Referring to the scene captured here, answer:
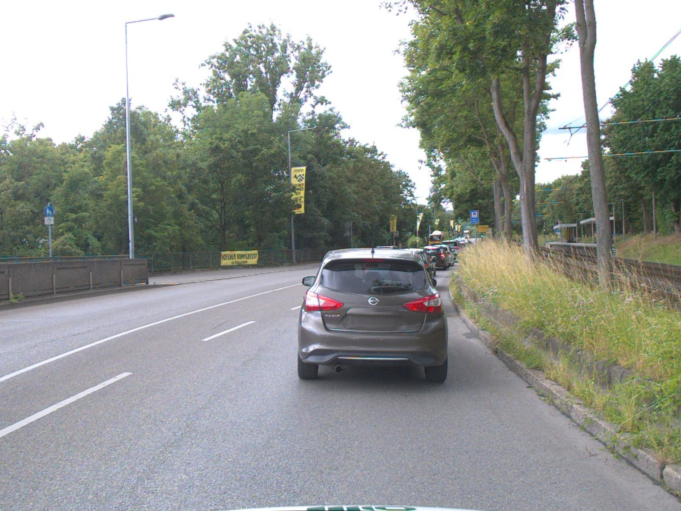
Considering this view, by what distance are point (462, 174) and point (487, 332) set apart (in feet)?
138

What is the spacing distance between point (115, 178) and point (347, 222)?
3095 centimetres

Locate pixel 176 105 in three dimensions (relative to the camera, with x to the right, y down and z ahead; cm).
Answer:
(-1732, -1507, 7227)

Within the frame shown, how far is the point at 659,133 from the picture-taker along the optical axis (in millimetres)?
47984

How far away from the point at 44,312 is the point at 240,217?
3620 cm

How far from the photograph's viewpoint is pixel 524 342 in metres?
9.15

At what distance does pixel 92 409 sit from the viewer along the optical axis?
21.5ft

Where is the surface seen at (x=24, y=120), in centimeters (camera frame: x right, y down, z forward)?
(-1704, -693, 3660)

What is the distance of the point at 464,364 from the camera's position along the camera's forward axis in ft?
30.7

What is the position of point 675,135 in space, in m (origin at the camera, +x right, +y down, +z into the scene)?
(22.93, -7.86, 47.56)

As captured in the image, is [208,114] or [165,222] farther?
[208,114]

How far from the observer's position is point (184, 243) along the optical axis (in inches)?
1776

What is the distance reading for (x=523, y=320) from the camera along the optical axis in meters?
10.6

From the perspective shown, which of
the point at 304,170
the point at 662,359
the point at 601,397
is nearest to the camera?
the point at 662,359

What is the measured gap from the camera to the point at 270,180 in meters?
51.8

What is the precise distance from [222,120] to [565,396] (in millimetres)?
56370

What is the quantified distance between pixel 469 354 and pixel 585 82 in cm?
474

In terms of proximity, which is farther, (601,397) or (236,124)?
(236,124)

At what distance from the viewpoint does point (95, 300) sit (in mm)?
19569

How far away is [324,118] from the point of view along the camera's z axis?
7102 centimetres

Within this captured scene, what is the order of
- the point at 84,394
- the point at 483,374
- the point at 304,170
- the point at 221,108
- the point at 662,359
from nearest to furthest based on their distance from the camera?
the point at 662,359 < the point at 84,394 < the point at 483,374 < the point at 304,170 < the point at 221,108

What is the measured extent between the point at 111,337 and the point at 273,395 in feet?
17.1
